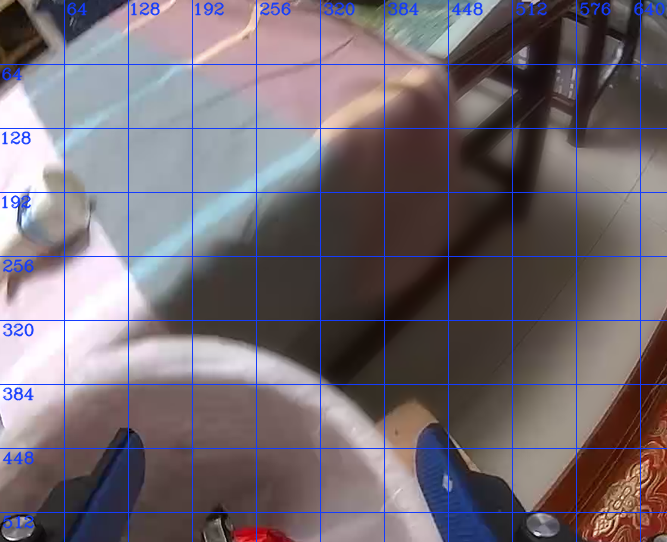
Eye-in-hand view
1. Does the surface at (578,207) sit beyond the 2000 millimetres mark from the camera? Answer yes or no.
no
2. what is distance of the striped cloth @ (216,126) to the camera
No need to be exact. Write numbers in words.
three hundred thirty-three millimetres
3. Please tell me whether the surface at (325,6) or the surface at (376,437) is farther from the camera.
the surface at (325,6)
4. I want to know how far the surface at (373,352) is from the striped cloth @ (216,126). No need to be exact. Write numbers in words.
four hundred twenty-one millimetres
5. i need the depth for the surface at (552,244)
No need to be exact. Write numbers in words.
seven hundred sixty-two millimetres
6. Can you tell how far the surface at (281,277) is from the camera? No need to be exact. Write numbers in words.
two hundred ninety-nine millimetres
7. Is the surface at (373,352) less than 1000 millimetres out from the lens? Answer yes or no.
yes
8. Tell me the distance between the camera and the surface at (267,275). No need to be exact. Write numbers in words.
two hundred ninety-two millimetres
